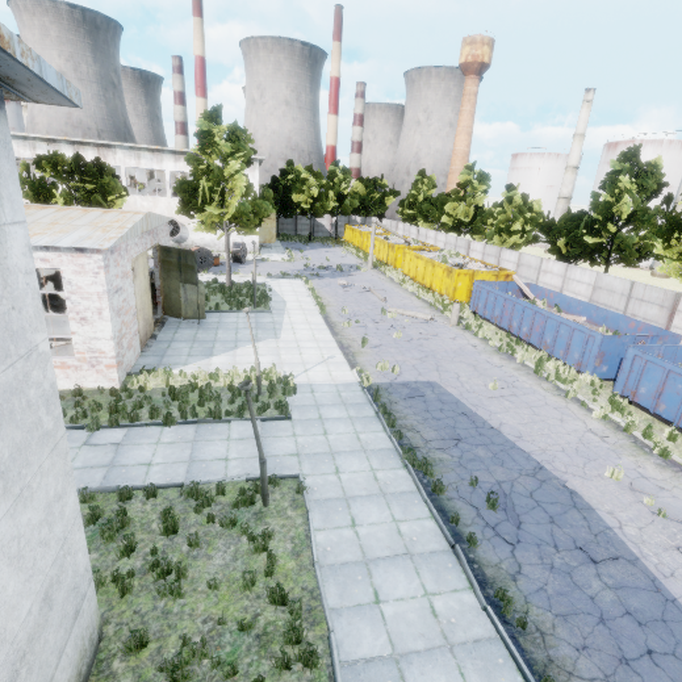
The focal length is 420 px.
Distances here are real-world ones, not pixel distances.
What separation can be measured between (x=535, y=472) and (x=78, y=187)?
110ft

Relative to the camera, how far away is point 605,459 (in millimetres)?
13096

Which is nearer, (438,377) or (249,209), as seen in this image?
(438,377)

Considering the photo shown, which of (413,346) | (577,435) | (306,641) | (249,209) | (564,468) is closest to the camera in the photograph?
(306,641)

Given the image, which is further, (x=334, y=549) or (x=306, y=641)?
(x=334, y=549)

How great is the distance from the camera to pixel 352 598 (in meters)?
7.96

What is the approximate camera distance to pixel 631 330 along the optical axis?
21.7 metres

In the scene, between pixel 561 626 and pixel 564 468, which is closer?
pixel 561 626

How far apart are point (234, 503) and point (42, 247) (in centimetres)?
1032

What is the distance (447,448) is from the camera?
13.0 m

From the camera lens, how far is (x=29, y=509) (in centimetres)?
481

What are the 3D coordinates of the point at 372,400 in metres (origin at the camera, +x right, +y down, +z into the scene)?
(1.21, 2.27, 15.92)

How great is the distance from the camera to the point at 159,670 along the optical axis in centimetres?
651

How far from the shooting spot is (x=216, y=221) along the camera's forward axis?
28.7m

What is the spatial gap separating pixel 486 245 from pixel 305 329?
24.7 metres

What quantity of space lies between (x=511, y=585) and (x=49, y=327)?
72.5 feet

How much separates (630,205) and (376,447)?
26106 millimetres

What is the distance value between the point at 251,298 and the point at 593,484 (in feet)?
72.5

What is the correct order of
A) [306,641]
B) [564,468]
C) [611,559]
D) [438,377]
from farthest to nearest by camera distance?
1. [438,377]
2. [564,468]
3. [611,559]
4. [306,641]

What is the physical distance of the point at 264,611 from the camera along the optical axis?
7611 millimetres

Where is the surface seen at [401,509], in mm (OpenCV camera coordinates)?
(1521, 4222, 10375)

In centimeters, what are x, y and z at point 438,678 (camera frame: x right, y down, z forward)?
(159, 552, 667)

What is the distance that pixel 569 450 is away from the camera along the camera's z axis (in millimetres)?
13477
